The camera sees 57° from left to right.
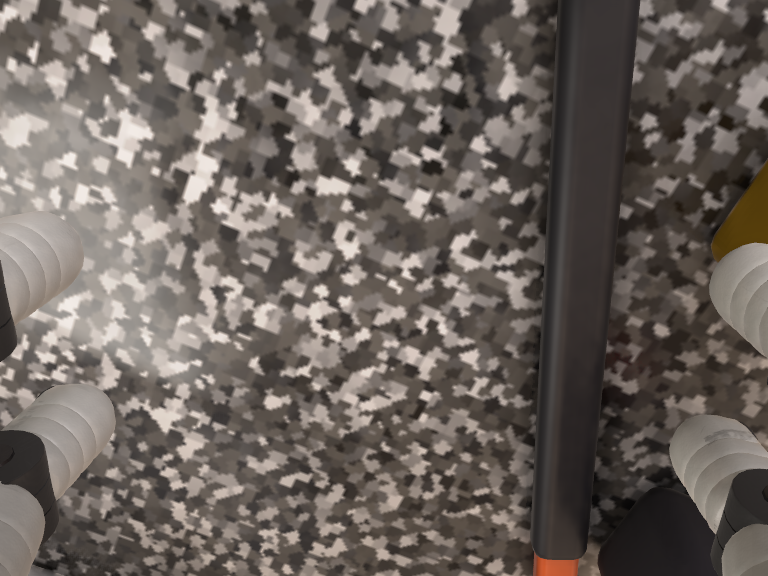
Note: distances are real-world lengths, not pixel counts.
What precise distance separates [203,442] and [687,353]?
0.153 meters

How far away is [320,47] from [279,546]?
0.553 ft

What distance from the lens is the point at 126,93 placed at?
7.19 inches

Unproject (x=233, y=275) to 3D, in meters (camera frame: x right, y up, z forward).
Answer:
(-0.044, 0.004, 0.203)

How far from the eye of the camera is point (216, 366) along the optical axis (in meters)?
0.217

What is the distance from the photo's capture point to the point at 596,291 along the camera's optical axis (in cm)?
18.6

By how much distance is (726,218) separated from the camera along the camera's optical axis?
185 millimetres

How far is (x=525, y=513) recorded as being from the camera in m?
0.235

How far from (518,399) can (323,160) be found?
0.094 metres

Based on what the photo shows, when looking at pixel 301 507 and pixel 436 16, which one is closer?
pixel 436 16

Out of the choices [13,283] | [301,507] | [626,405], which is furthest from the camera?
[301,507]

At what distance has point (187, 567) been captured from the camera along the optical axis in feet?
0.831

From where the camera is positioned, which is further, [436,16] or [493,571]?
[493,571]

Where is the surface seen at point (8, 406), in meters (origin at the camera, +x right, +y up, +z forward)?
(-0.122, -0.038, 0.227)

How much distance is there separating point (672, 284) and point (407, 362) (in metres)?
0.079

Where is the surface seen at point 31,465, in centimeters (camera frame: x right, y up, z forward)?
(-5.9, -3.0, 11.8)

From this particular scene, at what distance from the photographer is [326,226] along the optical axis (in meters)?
0.195

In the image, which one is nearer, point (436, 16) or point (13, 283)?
point (13, 283)

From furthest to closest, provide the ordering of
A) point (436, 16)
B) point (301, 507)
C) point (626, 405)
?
point (301, 507) > point (626, 405) > point (436, 16)

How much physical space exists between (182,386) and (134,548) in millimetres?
74

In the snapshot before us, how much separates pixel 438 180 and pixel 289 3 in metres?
0.058

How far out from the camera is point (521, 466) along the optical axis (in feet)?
0.745

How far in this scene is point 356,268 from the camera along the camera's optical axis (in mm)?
200
